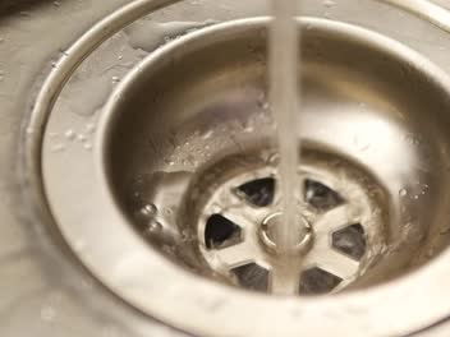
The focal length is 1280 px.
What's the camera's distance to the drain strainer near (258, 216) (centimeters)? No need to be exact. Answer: 32 cm or so.
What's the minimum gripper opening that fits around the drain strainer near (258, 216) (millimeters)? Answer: 46 mm or so.
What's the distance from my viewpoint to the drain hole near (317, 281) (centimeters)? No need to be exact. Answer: It's roughly 30 cm from the lens.
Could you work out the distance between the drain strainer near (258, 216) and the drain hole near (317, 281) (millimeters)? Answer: About 25 mm apart.
